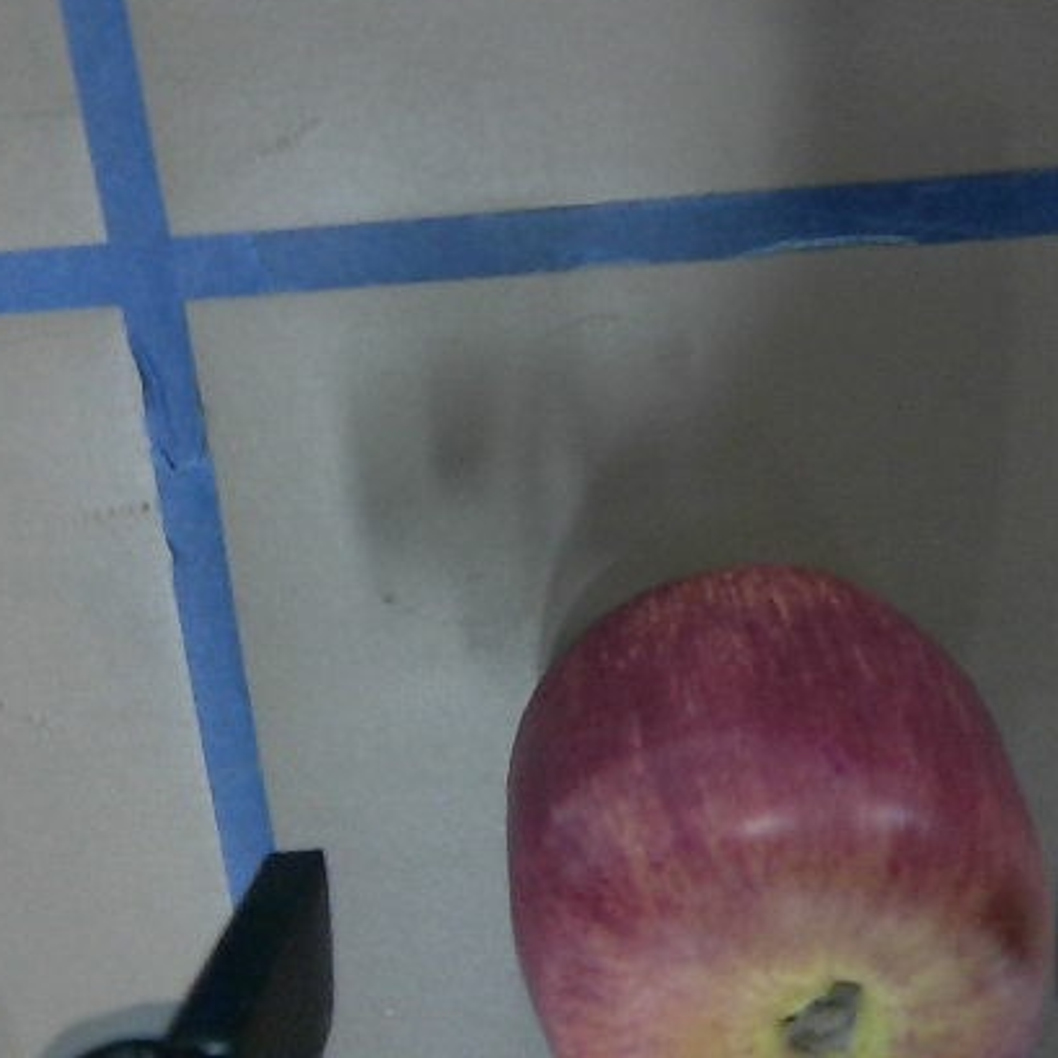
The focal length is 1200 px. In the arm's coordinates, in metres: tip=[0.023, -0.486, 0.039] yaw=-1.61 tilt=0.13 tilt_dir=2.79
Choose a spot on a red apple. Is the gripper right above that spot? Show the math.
Red apple: pixel (774, 852)
Spot straight below the gripper: (687, 872)
Gap right in the picture ≈ 0.010 m
Gap up in the picture ≈ 0.013 m
Picture right, in the arm's axes = (cos(yaw), sin(yaw)) = (cos(-1.61), sin(-1.61)) = (-0.039, -0.999)
Picture up, in the arm's axes = (-sin(yaw), cos(yaw)) = (0.999, -0.039)
Move = gap right * picture right + gap up * picture up = 0.010 * (-0.039, -0.999) + 0.013 * (0.999, -0.039) = (0.013, -0.010) m
Goal = tip + move = (0.023, -0.486) + (0.013, -0.010) = (0.036, -0.496) m
Distance to move = sqrt(0.013^2 + (-0.010)^2) = 0.016 m
Lined up (within 0.02 m)? 0.016 < 0.02, so yes
